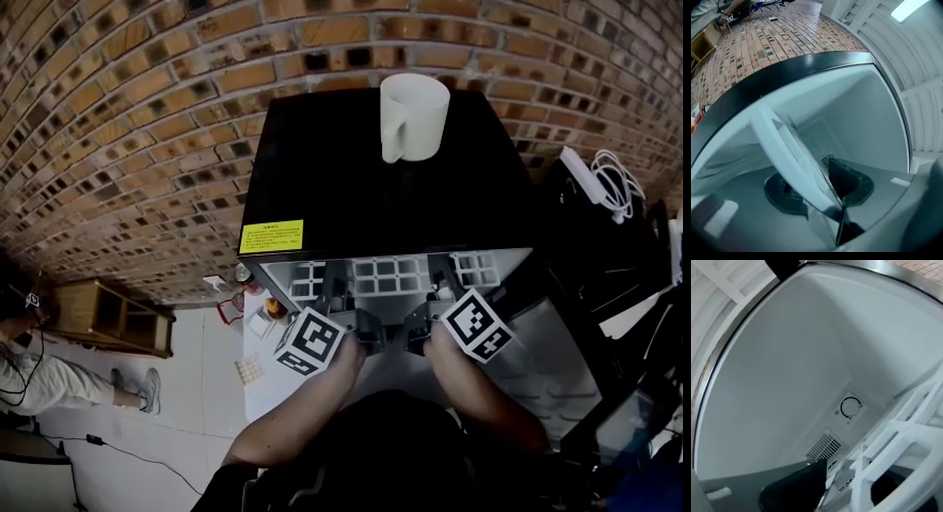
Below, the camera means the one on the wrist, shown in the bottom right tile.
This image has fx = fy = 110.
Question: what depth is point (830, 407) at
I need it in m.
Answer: 0.248 m

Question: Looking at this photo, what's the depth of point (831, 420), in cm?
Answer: 24.2 cm

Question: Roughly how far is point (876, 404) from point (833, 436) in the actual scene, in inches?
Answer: 4.6 in

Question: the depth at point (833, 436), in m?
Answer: 0.232 m

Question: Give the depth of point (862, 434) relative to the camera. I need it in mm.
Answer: 207 mm

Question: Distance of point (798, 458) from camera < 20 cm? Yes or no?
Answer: no

